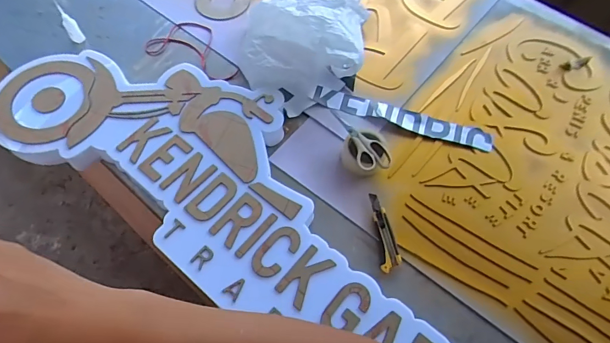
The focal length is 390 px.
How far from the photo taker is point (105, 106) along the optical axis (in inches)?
35.75

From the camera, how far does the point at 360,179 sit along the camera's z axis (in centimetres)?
86.8

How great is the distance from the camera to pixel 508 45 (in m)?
1.111

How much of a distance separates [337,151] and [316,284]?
0.310 m

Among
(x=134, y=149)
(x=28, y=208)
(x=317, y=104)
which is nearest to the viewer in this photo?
(x=134, y=149)

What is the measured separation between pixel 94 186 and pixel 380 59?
1315 mm

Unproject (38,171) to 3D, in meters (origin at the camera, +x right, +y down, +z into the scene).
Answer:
(-1.173, 0.000, 1.704)

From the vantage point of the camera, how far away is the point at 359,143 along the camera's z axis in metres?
0.882

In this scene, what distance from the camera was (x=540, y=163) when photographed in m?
0.931

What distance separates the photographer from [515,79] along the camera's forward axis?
3.464 ft

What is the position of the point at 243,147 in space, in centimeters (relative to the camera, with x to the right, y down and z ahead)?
(-13.6, -5.2, 86.1)

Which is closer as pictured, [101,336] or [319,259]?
[101,336]

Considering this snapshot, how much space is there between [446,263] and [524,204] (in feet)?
0.756

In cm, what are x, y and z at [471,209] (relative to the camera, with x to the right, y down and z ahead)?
(36.7, 8.4, 87.1)

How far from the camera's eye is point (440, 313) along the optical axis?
77.4 centimetres

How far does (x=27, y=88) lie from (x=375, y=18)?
36.51 inches

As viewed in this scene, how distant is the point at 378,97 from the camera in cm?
101.5

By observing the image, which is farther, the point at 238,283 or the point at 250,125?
the point at 250,125

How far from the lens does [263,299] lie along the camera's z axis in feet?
2.337

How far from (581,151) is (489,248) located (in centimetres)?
36.2

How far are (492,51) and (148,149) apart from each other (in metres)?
0.942

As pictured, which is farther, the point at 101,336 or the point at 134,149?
the point at 134,149

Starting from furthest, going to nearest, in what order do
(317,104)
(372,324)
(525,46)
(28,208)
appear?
(28,208) → (525,46) → (317,104) → (372,324)
